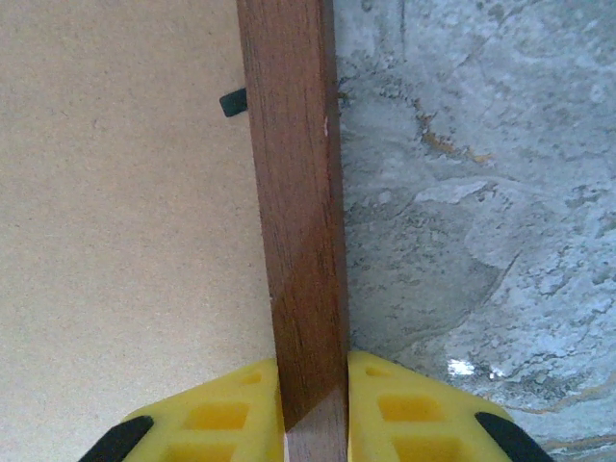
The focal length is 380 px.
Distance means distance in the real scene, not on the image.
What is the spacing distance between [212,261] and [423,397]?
59 millimetres

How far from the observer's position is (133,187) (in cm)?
9.6

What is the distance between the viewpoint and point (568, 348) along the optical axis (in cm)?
8.7

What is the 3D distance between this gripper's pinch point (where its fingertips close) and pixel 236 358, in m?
0.024

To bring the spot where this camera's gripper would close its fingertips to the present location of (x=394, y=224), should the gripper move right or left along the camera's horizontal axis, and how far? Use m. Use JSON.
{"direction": "right", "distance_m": 0.018}

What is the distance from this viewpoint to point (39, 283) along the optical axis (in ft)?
0.362

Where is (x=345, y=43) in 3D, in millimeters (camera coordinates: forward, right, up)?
(77, 7, 39)

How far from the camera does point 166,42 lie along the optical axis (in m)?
0.084

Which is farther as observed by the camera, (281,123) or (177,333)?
(177,333)

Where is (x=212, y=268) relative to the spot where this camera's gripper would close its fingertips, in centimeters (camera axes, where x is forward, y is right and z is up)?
(0.5, -2.6, 2.6)

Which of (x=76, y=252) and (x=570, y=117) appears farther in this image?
(x=76, y=252)

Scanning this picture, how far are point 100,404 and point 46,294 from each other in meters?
0.040

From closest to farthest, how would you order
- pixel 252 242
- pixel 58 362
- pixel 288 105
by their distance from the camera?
1. pixel 288 105
2. pixel 252 242
3. pixel 58 362

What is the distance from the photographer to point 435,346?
9.3 centimetres

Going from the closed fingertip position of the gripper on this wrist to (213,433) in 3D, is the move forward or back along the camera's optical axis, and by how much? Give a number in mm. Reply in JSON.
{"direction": "back", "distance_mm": 34}

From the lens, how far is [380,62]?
7.7 cm

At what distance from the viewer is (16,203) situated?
0.339ft

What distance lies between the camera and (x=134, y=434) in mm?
59

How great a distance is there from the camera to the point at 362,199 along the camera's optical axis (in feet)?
0.281

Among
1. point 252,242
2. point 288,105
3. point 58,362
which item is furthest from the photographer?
point 58,362

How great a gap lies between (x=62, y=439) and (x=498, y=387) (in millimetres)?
140

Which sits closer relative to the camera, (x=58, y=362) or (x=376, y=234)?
(x=376, y=234)

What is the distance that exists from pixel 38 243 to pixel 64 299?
18mm

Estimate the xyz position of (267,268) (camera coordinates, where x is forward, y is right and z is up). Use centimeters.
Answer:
(8.2, -0.9, -0.8)

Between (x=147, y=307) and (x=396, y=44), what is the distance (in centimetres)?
9.1

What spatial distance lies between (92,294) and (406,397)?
0.295 feet

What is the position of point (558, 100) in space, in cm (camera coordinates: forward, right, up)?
(7.3, 4.9, 2.6)
